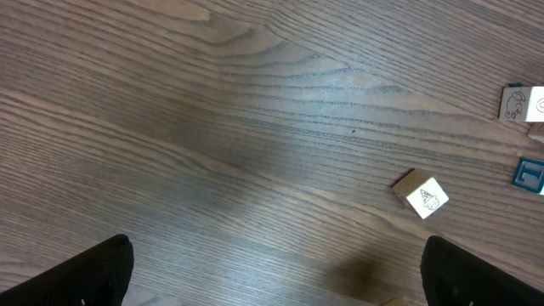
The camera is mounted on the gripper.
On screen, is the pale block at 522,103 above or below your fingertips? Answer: Above.
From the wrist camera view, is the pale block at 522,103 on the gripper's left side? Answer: Nope.
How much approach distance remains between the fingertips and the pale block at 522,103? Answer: 17 cm.
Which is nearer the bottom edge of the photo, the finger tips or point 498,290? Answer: Point 498,290.
